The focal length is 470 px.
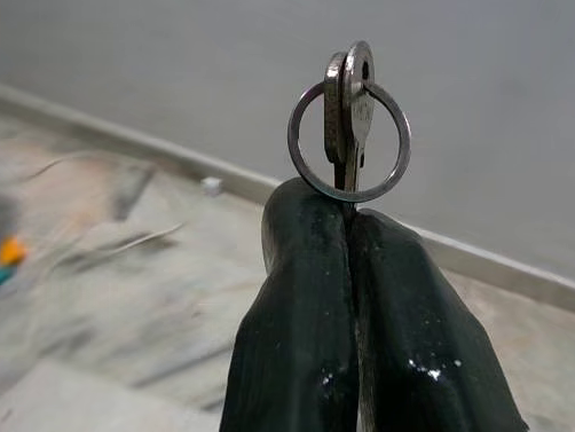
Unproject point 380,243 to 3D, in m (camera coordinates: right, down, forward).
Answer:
(0.015, 0.004, 0.072)

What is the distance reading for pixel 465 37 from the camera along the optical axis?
759 mm

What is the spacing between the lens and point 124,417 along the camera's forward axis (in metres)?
0.786

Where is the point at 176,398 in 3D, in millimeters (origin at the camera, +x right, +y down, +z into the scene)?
(-189, 312, 807)

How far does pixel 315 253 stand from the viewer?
70mm

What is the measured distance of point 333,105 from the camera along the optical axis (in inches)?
3.26

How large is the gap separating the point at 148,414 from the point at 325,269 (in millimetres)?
828

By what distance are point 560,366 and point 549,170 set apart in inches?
16.65

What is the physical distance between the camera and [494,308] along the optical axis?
1.020 m

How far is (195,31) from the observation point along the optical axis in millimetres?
857

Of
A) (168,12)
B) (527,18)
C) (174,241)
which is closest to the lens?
(527,18)

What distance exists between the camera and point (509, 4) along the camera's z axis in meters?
0.730

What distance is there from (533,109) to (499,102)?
59 mm

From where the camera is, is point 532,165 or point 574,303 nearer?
point 532,165

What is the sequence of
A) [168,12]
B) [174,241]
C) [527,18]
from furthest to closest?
1. [174,241]
2. [168,12]
3. [527,18]

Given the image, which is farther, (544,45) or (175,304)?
(175,304)

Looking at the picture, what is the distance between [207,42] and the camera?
865 millimetres

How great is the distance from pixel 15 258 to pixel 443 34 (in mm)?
892

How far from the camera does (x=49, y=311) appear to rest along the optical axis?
862 millimetres

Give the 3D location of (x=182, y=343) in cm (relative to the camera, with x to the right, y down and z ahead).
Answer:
(-19.2, 23.2, 85.9)

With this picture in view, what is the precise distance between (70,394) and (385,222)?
863 mm

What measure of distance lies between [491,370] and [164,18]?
0.924 m

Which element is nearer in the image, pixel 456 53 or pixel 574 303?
pixel 456 53
